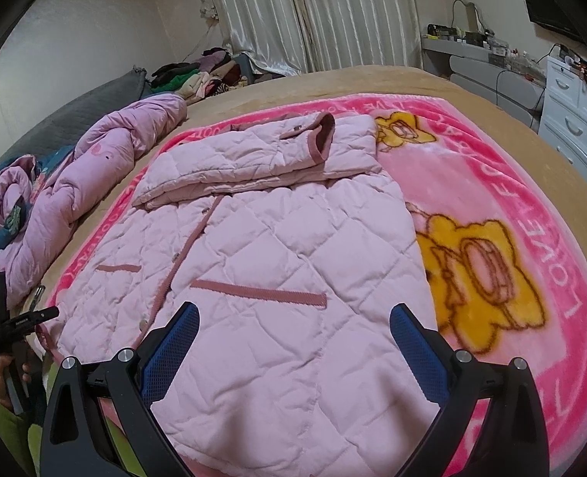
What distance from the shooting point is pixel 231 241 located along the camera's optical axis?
0.907 feet

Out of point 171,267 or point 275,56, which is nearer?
point 171,267

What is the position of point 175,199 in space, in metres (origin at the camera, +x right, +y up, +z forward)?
(-0.222, 0.074, 0.401)

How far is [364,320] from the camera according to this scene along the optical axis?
17.8cm

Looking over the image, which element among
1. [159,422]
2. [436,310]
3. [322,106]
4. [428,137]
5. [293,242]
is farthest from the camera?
[322,106]

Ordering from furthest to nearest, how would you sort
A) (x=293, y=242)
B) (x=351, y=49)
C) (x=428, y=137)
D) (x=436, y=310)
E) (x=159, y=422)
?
(x=351, y=49)
(x=428, y=137)
(x=293, y=242)
(x=436, y=310)
(x=159, y=422)

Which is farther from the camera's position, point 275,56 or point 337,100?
point 275,56

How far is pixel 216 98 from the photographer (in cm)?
145.0

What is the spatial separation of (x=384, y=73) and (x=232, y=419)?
1.443m

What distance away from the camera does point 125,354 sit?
6.1 centimetres

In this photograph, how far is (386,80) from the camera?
2.774ft

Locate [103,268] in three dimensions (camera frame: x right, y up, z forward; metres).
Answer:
(-0.321, -0.051, 0.302)

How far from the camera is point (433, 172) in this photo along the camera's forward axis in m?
0.322

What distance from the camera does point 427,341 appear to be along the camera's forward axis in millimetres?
75

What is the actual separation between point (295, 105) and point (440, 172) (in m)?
0.571

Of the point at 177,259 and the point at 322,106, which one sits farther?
the point at 322,106

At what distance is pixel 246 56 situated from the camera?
204.0 cm

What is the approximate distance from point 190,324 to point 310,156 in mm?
268

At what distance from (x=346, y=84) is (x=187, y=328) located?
1.117m

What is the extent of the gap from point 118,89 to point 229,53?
1.428 meters

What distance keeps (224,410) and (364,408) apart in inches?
3.97

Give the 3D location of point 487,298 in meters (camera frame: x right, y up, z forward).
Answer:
(0.195, -0.059, 0.172)

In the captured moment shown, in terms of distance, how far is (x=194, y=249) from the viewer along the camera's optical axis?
28.2cm
